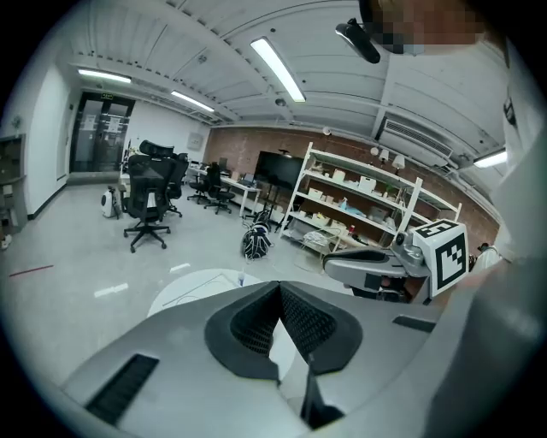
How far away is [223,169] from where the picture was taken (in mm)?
3472

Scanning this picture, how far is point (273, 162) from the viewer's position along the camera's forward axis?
2.706 m

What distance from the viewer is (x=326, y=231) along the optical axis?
2.085 m

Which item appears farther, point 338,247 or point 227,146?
point 227,146

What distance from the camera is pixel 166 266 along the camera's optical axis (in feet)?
3.384

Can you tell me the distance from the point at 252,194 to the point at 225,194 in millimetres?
784

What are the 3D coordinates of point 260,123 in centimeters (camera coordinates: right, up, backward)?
(-45.0, 265.1, -311.3)

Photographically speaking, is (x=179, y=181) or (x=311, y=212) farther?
(x=311, y=212)

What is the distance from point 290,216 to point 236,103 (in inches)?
127.38

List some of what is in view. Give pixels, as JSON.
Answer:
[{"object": "table", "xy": [184, 292]}]

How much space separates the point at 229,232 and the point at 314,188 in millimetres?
1926

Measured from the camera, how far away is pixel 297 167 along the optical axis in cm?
252.3

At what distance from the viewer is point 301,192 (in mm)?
2276

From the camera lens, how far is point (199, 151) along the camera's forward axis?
4131mm

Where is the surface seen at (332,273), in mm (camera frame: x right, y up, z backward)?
(83, -81, -172)

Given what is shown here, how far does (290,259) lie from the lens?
194.4 centimetres

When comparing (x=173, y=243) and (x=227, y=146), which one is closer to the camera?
(x=173, y=243)

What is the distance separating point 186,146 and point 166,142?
0.754 metres
